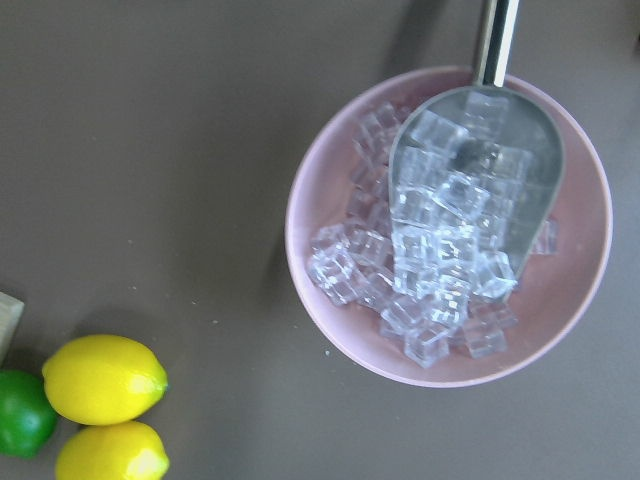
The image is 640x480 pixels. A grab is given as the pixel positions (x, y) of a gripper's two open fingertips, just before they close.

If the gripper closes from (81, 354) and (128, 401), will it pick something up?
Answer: No

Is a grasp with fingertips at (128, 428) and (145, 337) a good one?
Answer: Yes

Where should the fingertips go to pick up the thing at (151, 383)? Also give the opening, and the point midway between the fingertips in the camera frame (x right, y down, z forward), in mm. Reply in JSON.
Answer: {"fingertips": [[61, 340], [148, 415]], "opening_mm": 90, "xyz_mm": [-171, 111, 366]}

